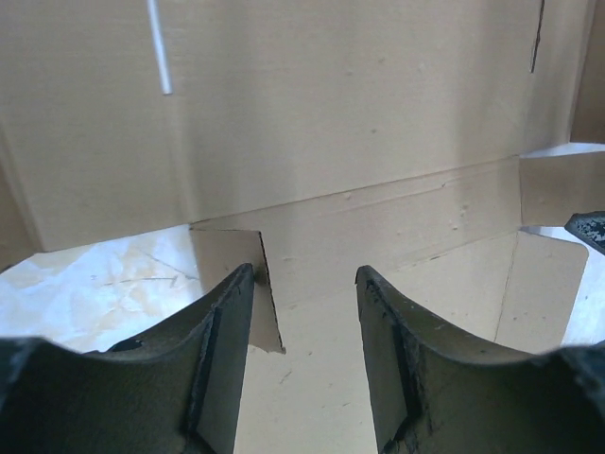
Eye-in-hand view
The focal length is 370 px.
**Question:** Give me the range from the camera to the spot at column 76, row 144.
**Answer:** 15.1 centimeters

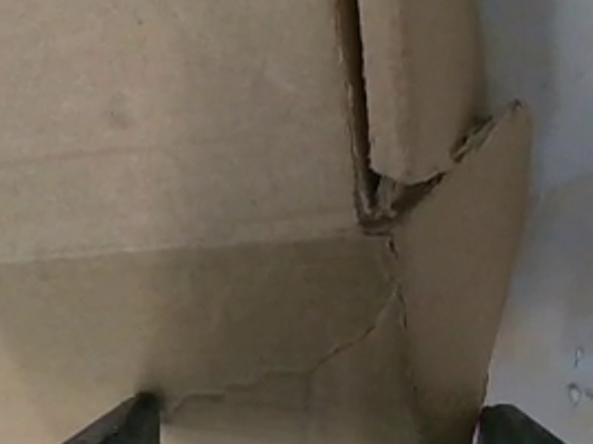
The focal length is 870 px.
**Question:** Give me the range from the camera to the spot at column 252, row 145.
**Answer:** 11.4 centimeters

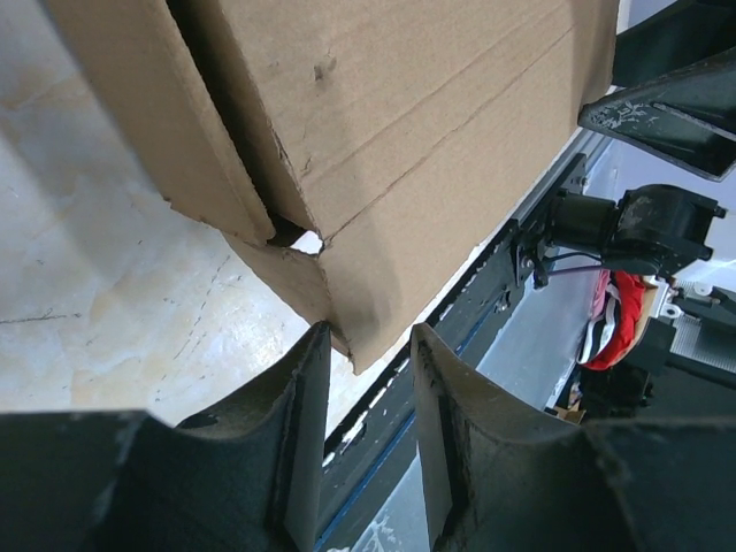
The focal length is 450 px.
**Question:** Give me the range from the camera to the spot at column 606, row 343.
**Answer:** 95.8 centimeters

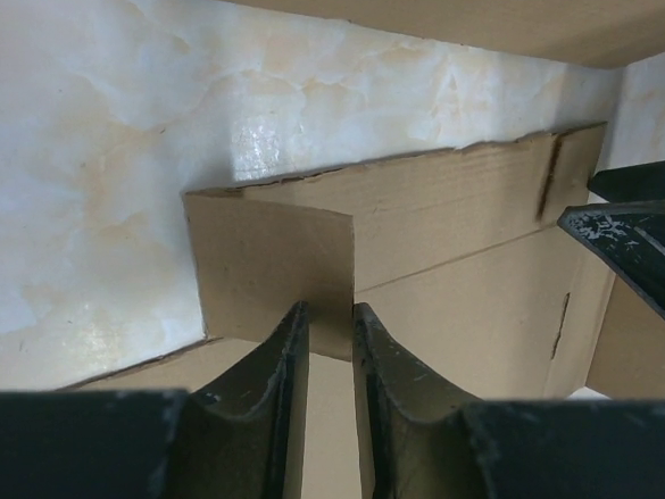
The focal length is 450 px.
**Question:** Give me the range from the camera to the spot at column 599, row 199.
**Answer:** 28.9 centimeters

